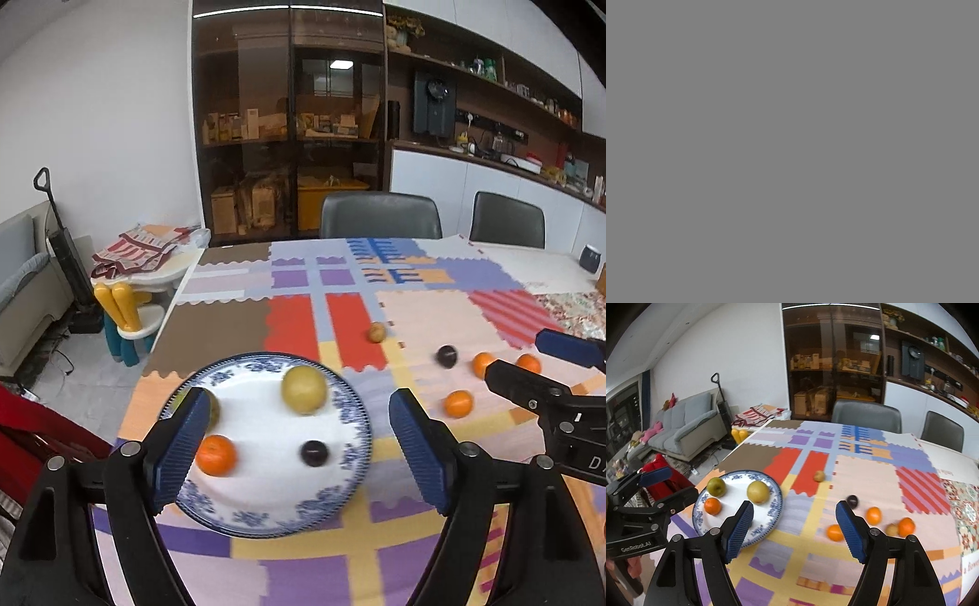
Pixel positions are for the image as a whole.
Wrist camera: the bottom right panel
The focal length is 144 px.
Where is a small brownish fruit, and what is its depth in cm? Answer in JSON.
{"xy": [892, 529], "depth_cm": 19.6}
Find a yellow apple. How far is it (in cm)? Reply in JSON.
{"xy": [758, 492], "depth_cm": 27.2}
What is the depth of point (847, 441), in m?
0.489
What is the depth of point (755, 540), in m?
0.217
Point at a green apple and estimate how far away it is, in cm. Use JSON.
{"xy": [716, 487], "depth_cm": 29.1}
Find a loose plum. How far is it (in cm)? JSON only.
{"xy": [852, 501], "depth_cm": 26.1}
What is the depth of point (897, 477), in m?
0.328
